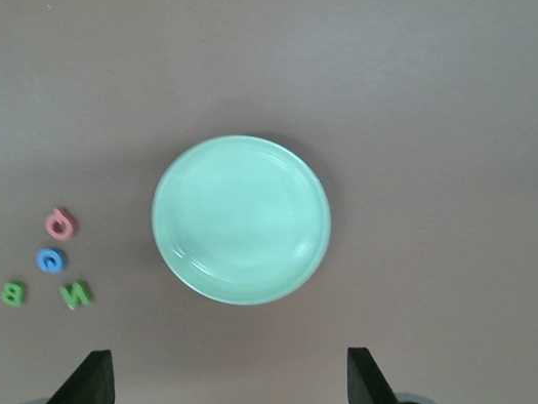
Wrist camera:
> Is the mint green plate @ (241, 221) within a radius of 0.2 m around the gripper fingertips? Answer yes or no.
no
